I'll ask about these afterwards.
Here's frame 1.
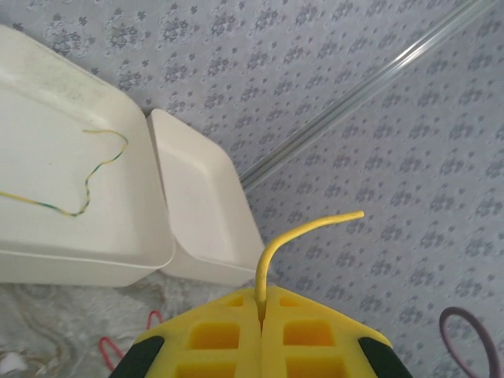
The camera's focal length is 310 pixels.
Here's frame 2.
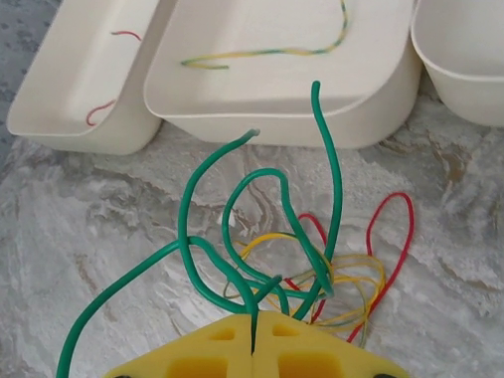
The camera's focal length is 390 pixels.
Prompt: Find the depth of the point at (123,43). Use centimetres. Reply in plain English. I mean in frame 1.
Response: 51.9 cm from the camera.

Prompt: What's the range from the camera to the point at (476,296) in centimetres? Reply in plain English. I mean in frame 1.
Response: The depth is 62.1 cm.

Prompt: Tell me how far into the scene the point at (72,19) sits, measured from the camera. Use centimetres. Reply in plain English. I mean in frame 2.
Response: Somewhere near 60.7 cm.

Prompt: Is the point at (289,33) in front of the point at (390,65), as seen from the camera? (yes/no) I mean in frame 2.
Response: no

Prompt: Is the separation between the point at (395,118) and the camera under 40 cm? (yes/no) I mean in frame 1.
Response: no

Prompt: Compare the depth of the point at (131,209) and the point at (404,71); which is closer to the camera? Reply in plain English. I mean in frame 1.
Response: That would be the point at (131,209).

